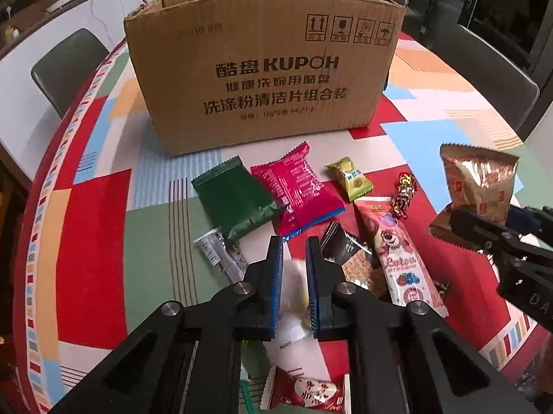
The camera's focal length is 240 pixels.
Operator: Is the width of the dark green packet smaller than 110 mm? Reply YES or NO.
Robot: YES.
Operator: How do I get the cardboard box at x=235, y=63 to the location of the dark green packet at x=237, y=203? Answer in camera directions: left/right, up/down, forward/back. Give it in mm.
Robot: 1 right, then 110 down, then 19 forward
